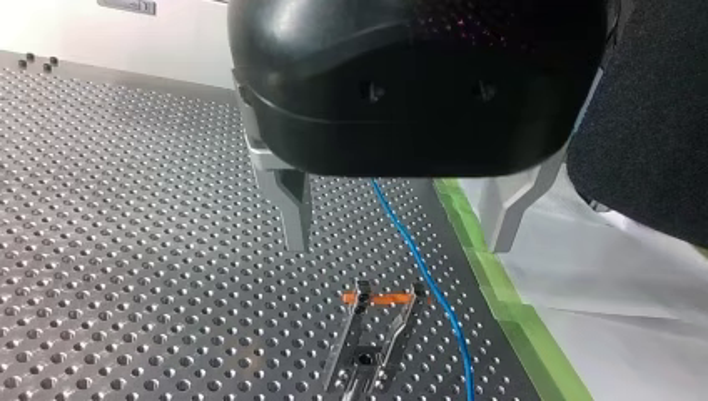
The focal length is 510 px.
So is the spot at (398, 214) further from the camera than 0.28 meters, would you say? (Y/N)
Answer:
Y
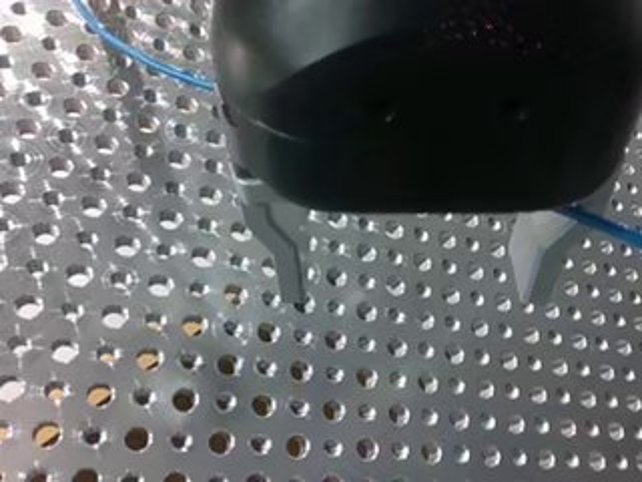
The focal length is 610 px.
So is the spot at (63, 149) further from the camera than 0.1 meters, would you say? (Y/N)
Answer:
Y
